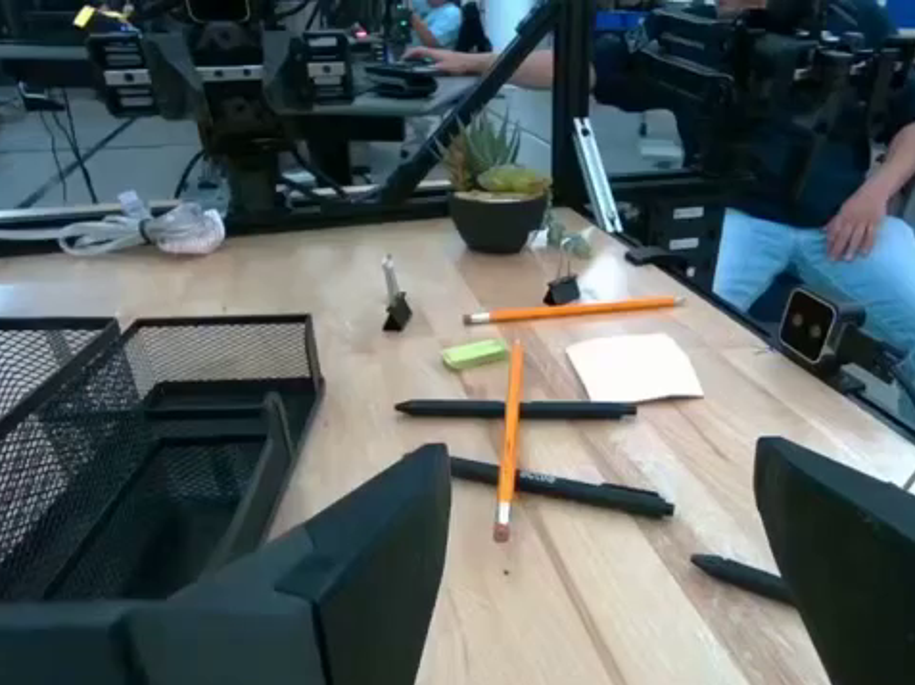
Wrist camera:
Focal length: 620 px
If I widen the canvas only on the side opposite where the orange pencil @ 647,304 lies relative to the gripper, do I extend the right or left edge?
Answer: left
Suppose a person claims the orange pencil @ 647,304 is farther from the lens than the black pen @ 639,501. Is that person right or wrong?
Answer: right
